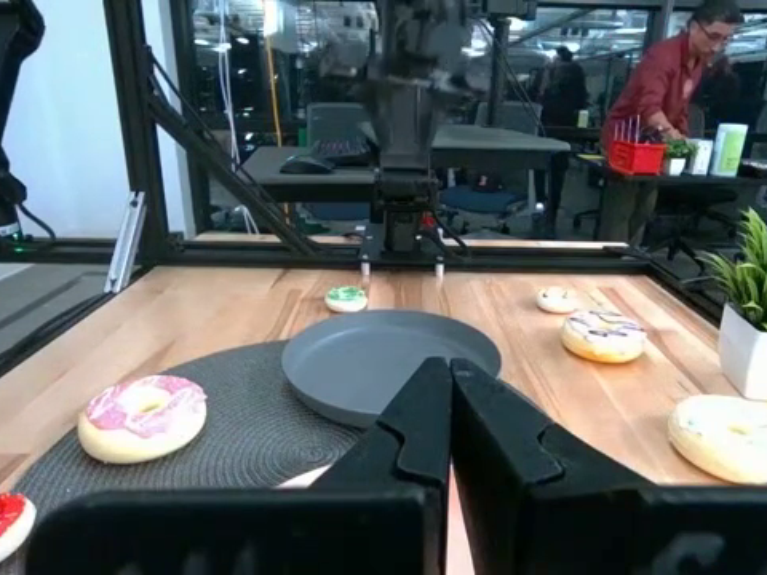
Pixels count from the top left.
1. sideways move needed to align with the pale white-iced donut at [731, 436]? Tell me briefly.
21.8cm to the right, roughly.
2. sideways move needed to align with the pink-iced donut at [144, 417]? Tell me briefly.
18.9cm to the left, roughly.
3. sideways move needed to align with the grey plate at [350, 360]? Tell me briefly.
5.9cm to the left, roughly.
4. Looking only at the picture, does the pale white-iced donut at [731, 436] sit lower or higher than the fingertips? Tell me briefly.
In the picture, the pale white-iced donut at [731, 436] appears lower than the fingertips.
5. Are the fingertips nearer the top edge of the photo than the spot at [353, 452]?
Yes.
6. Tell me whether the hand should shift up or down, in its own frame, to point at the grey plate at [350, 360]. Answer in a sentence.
It's down in the gripper's frame.
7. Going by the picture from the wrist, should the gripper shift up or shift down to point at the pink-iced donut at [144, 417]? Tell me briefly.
Down, as the camera sees it.
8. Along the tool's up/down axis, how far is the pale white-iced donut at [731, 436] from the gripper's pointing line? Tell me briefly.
16.7cm down.
